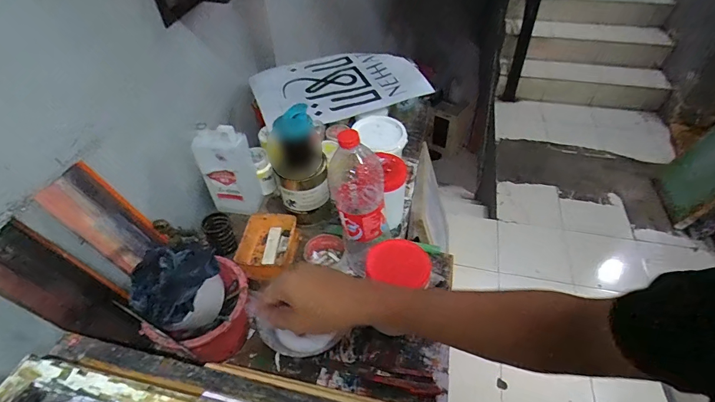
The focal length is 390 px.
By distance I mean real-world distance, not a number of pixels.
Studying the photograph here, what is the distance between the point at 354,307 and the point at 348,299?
0.01 meters

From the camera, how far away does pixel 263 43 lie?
110.5 cm

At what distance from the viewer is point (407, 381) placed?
1.985 ft

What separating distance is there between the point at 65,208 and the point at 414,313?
1.798ft

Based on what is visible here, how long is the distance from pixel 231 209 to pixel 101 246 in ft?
0.95

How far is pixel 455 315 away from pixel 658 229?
1.77 meters

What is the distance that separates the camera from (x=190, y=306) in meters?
0.55

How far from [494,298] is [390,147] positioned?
1.678ft

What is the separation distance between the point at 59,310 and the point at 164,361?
0.19 m

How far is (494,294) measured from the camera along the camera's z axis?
411mm

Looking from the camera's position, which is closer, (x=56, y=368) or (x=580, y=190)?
(x=56, y=368)

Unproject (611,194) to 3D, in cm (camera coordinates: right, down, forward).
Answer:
(121.9, -3.0, 186.4)

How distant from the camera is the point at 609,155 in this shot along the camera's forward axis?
212.1 cm

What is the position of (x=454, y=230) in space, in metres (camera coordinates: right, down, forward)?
(0.484, 0.145, 1.928)

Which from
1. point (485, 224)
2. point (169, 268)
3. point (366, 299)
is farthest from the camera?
point (485, 224)

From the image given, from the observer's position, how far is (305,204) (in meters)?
0.81

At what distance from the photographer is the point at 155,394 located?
43.0 cm

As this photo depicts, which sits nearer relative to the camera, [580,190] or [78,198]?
[78,198]

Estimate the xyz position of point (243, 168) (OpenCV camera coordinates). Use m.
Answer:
(-0.234, -0.066, 0.798)

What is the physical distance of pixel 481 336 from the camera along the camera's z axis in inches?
16.01

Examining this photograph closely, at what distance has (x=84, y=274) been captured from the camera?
588 mm

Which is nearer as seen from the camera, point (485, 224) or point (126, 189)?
point (126, 189)

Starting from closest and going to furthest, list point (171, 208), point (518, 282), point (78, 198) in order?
point (78, 198), point (171, 208), point (518, 282)
